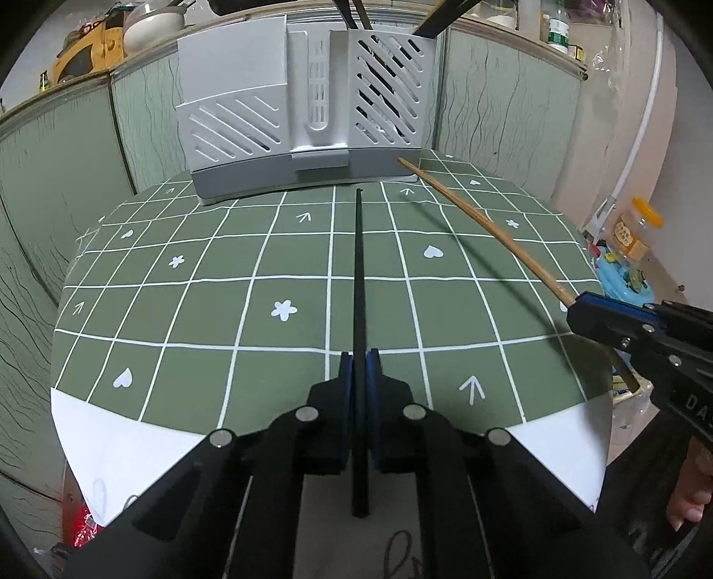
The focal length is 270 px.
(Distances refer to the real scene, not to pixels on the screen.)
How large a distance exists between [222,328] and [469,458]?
5.30 inches

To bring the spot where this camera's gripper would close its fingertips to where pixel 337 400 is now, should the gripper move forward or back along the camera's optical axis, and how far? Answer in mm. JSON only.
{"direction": "back", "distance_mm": 43}

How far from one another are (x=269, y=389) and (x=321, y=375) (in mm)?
25

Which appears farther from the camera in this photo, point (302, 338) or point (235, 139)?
point (235, 139)

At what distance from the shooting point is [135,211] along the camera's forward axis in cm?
23.8

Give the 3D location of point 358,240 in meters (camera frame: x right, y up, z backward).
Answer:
(0.002, 0.039, -0.187)

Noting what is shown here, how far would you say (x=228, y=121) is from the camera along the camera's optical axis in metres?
0.187

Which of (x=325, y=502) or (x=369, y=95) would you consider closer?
(x=325, y=502)

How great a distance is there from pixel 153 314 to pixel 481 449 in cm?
18.9

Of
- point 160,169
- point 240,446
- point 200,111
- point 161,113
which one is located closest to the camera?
point 240,446

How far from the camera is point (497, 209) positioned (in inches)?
9.66

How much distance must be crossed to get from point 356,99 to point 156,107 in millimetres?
668

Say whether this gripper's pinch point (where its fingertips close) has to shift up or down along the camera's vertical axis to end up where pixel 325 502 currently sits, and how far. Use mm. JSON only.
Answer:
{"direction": "down", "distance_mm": 46}

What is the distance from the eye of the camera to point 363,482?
0.287ft

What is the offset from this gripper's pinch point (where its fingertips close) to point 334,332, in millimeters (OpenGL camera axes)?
(-11, 16, -11)

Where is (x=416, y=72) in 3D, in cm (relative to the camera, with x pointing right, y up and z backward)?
(5.6, 20.5, -18.4)

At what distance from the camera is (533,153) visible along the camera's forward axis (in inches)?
22.46

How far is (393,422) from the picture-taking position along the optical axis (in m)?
0.076

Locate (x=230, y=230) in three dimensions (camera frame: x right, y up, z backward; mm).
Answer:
(-103, 54, -203)

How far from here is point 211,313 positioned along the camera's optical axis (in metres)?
0.146

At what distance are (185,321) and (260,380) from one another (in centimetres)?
6.5

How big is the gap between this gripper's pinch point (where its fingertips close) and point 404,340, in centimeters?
2.9

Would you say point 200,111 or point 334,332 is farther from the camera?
point 200,111

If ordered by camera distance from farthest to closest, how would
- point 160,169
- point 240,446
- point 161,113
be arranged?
point 160,169 → point 161,113 → point 240,446

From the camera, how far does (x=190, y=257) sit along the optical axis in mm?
180

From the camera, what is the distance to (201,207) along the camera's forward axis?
0.768 ft

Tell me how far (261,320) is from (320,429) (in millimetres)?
86
